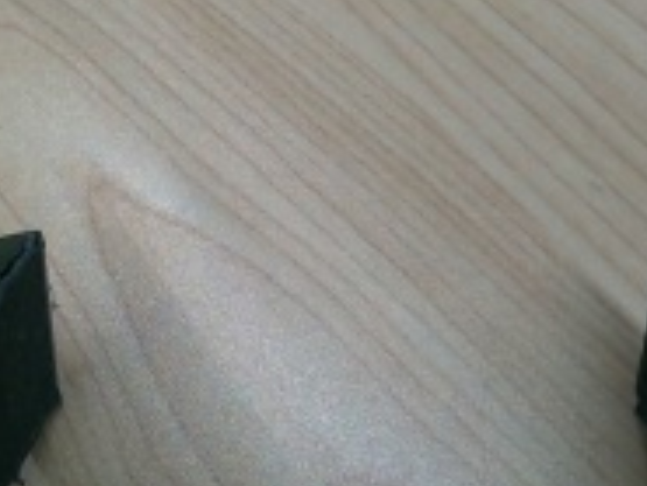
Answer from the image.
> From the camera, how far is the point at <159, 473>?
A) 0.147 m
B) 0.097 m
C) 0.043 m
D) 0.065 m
B)
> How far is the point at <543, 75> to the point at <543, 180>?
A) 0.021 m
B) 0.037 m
A)
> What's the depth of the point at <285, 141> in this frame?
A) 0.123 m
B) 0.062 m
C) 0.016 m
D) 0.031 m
A)
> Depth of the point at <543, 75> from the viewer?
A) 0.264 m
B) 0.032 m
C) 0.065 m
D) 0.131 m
D)
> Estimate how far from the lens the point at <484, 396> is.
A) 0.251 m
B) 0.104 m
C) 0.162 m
B)
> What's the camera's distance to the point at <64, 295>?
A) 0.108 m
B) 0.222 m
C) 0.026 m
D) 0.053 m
A)
